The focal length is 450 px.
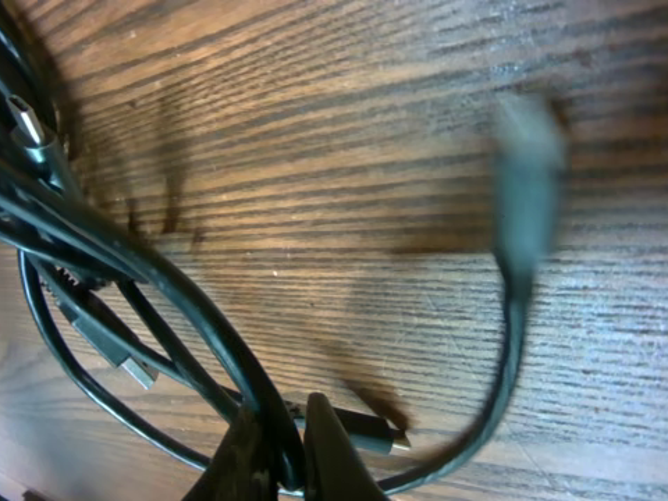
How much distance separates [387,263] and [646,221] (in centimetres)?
5.3

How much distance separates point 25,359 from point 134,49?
242 millimetres

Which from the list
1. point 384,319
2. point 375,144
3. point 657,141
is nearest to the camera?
point 657,141

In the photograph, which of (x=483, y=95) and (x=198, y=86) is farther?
(x=198, y=86)

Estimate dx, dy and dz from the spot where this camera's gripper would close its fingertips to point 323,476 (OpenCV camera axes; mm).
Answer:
(6, -4, -34)

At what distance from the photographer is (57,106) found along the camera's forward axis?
144 mm

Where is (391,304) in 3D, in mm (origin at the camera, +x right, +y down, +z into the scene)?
(15, 14, 119)

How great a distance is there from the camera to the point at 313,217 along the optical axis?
0.387 ft

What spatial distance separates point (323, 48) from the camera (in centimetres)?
9.6

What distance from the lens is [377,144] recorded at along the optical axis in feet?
0.330

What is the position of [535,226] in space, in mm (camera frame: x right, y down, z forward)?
(40, -5, 94)

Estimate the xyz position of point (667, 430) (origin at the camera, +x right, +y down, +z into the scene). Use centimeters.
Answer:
(7.1, 3.9, 10.2)

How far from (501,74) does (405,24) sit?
0.067 feet

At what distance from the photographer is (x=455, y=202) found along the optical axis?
99 mm

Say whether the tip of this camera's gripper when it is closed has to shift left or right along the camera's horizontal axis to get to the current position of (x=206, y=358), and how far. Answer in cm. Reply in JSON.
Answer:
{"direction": "left", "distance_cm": 4.2}

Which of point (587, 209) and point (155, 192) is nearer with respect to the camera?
point (587, 209)

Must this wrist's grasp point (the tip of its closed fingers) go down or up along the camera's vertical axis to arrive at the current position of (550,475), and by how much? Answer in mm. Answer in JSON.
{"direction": "down", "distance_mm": 24}

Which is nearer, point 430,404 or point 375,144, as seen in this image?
point 375,144

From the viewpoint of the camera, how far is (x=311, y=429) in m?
0.075

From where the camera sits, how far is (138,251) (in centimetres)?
10.1

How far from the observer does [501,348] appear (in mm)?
111

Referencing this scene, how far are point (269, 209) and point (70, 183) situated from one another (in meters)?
0.065

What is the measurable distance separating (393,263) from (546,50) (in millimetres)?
55

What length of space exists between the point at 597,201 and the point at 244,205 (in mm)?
84

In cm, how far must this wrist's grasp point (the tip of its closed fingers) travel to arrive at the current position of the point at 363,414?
5.5

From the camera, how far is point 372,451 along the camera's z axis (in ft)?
0.493

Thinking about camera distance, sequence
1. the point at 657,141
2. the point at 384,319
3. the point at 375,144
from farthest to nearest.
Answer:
the point at 384,319 > the point at 375,144 > the point at 657,141
